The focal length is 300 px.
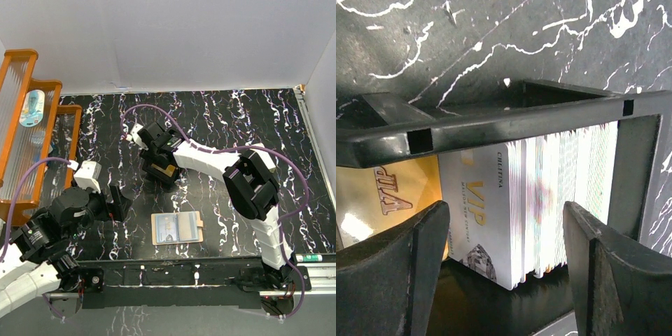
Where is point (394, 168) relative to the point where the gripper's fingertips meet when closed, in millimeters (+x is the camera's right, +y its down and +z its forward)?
(-56, -19, 8)

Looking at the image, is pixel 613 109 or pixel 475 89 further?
pixel 475 89

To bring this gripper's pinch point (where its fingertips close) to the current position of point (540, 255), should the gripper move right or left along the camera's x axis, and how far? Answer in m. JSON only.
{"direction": "right", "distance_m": 0.020}

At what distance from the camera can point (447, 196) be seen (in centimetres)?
17.3

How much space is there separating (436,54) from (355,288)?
0.415 ft

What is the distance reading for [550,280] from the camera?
175mm

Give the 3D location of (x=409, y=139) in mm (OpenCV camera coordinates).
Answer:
(-27, -8, 88)

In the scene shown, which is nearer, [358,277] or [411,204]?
[358,277]

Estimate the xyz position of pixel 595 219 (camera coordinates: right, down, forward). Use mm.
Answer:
(34, 19, 110)

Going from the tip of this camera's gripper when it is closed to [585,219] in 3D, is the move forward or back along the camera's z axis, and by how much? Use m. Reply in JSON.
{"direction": "back", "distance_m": 0.040}

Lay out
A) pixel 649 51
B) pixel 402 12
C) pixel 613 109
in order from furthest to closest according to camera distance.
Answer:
pixel 649 51
pixel 402 12
pixel 613 109

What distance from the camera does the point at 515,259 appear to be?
15.6 centimetres

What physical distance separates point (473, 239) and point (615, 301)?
0.364 feet

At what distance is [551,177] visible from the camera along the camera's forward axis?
0.473 feet

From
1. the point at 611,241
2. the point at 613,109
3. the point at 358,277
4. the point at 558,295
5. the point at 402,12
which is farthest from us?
the point at 558,295

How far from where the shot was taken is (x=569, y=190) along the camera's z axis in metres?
0.154

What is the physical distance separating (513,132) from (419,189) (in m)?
0.083

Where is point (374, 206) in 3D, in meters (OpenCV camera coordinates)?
(-0.066, 0.020, 0.157)

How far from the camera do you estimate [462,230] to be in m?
0.175

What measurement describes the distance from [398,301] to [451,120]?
54 millimetres

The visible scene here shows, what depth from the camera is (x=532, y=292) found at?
168 millimetres

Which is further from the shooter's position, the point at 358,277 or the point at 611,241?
the point at 611,241

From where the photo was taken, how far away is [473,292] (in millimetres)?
170

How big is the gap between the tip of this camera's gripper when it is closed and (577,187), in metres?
0.039

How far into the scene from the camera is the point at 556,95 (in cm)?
16.6

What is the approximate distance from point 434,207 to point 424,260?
0.029m

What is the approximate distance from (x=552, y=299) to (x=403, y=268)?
4.00 inches
